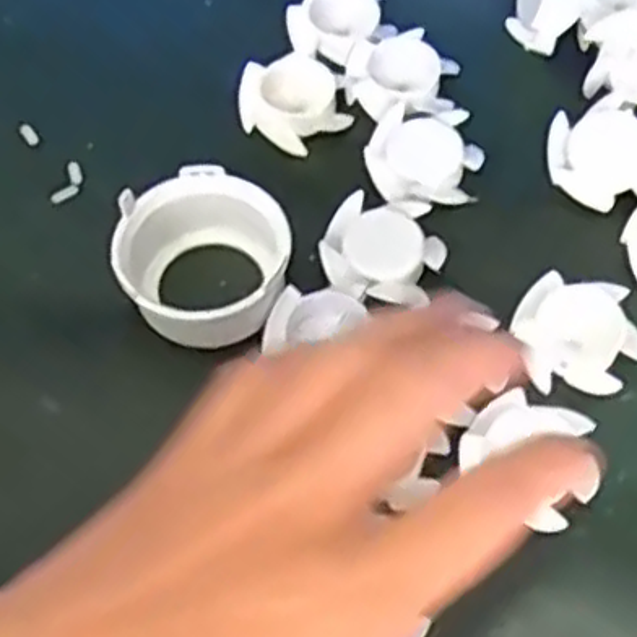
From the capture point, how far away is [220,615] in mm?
189

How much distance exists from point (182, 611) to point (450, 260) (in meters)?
0.173

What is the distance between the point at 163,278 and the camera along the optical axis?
1.093 ft

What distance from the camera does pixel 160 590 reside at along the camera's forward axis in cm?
19.6

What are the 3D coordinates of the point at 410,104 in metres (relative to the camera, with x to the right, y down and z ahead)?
(0.034, -0.078, 0.353)

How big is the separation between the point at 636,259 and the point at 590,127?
0.053 metres

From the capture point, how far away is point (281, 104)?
360 millimetres

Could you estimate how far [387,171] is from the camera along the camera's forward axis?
34.3cm

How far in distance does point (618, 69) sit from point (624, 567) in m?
0.178

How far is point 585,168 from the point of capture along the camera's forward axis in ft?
1.109

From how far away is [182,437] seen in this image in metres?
0.232

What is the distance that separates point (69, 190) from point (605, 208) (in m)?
0.190

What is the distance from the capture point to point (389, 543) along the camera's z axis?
20.3 centimetres

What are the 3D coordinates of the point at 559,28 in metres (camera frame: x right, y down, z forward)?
(0.091, -0.109, 0.361)

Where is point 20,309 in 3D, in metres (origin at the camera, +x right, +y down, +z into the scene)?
(-0.116, -0.003, 0.392)

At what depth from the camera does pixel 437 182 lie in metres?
0.343
